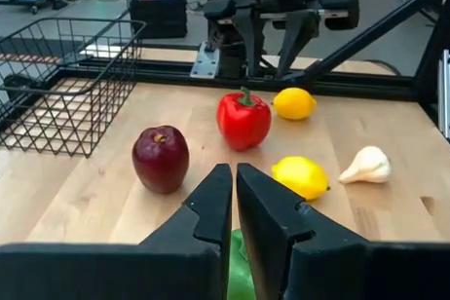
Camera's-eye view: which sideways move, right or left, would risk hitting the lemon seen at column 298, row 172? Answer: right
Suppose the lemon gets bumped leftward in the photo. Does that move it toward the centre? Answer: yes
